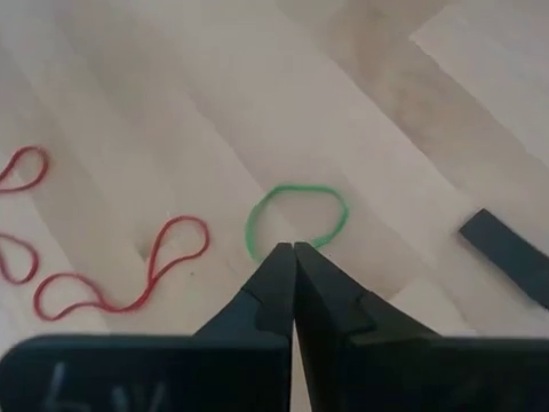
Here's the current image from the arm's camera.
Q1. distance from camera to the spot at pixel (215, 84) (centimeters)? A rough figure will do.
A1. 27 cm

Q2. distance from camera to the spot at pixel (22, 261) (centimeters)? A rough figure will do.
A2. 26 cm

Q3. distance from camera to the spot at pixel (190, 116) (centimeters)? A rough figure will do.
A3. 27 cm

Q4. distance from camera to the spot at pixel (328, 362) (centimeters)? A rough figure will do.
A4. 7 cm

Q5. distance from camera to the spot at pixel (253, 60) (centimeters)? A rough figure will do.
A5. 27 cm

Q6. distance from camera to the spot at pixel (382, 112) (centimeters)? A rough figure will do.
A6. 25 cm

